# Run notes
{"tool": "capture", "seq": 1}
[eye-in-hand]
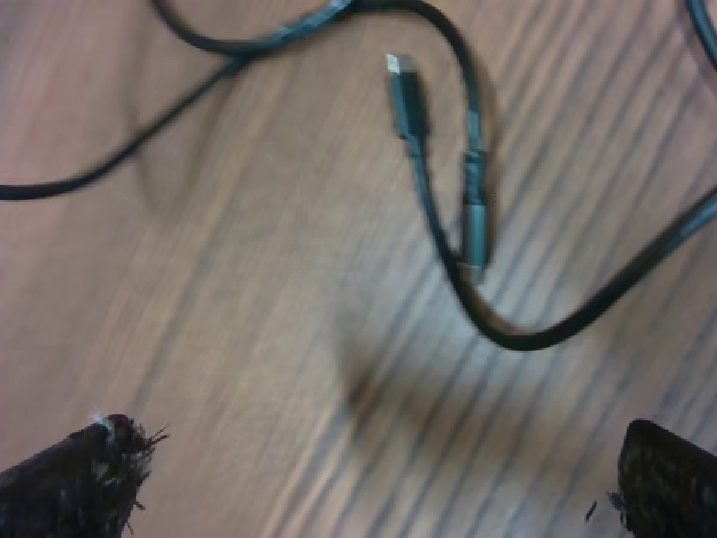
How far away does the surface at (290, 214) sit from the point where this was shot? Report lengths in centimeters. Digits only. 19.6
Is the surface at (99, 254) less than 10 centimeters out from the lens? nope
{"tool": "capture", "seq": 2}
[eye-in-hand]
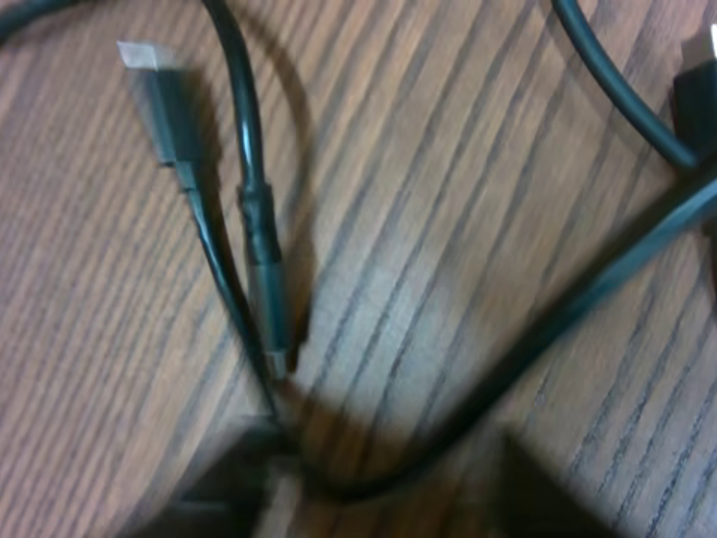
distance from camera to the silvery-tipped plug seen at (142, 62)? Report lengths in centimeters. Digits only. 13.5
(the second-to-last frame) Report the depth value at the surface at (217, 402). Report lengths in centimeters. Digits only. 20.1
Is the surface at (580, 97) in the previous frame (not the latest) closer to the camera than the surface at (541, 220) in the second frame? nope
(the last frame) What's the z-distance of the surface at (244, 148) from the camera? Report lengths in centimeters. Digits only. 11.6
